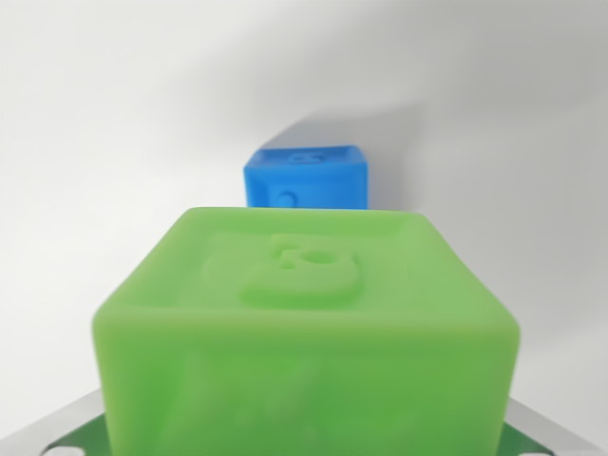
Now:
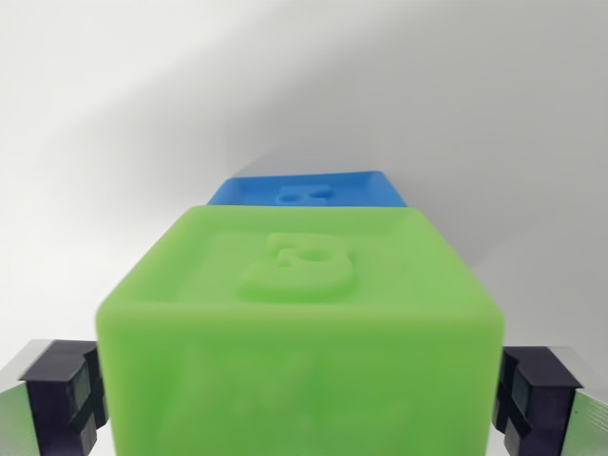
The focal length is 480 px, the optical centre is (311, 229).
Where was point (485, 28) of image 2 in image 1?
[420, 53]
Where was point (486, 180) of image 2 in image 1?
[424, 151]
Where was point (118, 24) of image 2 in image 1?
[189, 51]
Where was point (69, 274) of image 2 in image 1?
[151, 214]
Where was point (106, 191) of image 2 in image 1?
[177, 158]
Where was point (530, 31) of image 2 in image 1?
[449, 56]
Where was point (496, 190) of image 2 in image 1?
[431, 158]
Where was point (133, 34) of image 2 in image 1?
[198, 57]
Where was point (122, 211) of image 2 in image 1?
[187, 172]
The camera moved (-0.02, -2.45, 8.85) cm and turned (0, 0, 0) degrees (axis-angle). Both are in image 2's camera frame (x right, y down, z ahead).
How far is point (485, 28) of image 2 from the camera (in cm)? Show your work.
In image 1: (420, 53)
Lens distortion: small
Without the rotation = (420, 53) rotated by (0, 0, 0) degrees = (420, 53)
Shift in x = 420 - 485 = -65 px
Pixels from centre = 420 - 311 = 109 px
Depth = (focal length × move right - pixels from centre × move ahead) / shift = (480 × (-0.02) - 109 × 8.85) / (-65) = (-9.6 - 964.65) / (-65) = -974.25 / (-65) = 15.0 cm
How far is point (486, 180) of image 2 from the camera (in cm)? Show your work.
In image 1: (424, 151)
Lens distortion: small
Without the rotation = (424, 151) rotated by (0, 0, 0) degrees = (424, 151)
Shift in x = 424 - 486 = -62 px
Pixels from centre = 424 - 311 = 113 px
Depth = (focal length × move right - pixels from centre × move ahead) / shift = (480 × (-0.02) - 113 × 8.85) / (-62) = (-9.6 - 1000.05) / (-62) = -1009.65 / (-62) = 16.3 cm
